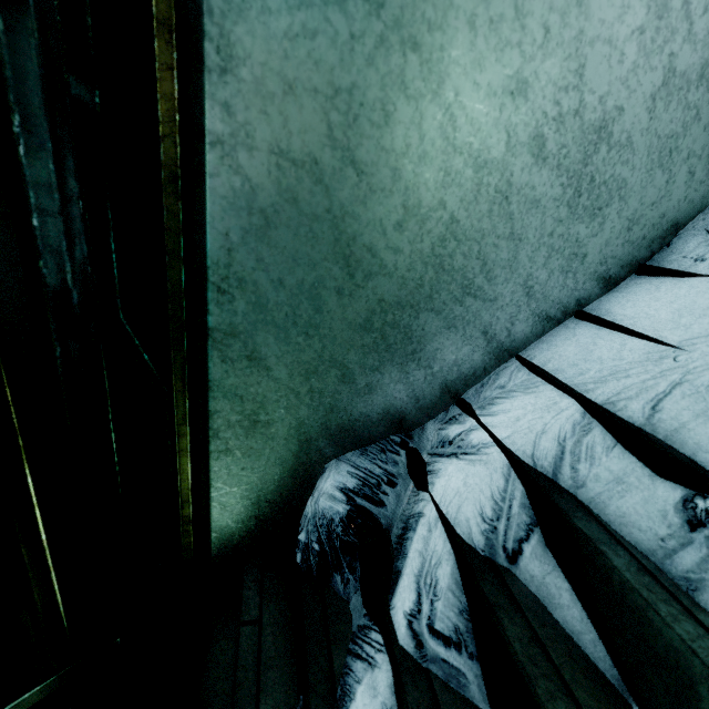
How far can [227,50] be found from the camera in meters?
0.65

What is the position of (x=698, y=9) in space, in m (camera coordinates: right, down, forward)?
(0.76, -0.76, 0.78)

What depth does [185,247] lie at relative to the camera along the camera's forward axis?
767 mm

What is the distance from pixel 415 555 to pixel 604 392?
57 cm

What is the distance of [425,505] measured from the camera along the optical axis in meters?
0.87

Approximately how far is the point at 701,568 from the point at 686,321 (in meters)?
0.52

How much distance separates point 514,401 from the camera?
943mm

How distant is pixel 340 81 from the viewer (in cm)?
71

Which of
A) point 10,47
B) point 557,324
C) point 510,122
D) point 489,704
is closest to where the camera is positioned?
point 10,47

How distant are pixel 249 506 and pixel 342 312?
666mm

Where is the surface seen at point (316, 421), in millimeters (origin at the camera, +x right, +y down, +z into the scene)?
(-109, 191, 1009)

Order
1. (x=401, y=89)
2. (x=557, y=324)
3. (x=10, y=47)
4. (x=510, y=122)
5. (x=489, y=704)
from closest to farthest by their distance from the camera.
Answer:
(x=10, y=47) → (x=489, y=704) → (x=401, y=89) → (x=510, y=122) → (x=557, y=324)

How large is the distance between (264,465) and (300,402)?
23 centimetres

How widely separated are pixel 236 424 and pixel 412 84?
90 cm

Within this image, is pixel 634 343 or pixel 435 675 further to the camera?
pixel 634 343

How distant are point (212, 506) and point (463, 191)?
1102mm

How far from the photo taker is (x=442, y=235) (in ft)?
2.85

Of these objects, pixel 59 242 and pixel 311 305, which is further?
pixel 311 305

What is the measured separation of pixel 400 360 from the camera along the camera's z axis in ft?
3.23

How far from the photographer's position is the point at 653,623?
20.2 inches

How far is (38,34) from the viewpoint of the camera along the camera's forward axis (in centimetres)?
51

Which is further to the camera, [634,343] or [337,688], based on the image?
[634,343]

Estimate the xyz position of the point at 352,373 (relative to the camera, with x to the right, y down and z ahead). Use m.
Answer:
(0.00, 0.05, 0.97)
